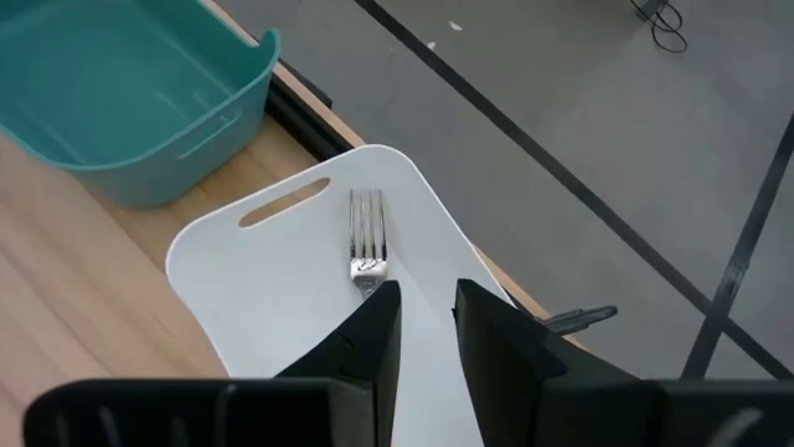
The white bin at (262, 286): how far in front of the fingers, along the direction the hand points? Use a full sentence. -> Depth-wise, along the approach, the white bin at (262, 286) lies in front of the fingers by 129 millimetres.
Please report the left/right offset of the white bin at (262, 286) from the gripper. Use a full sentence. -> The sideways correction needed to align the end effector with the white bin at (262, 286) is 95 millimetres to the left.
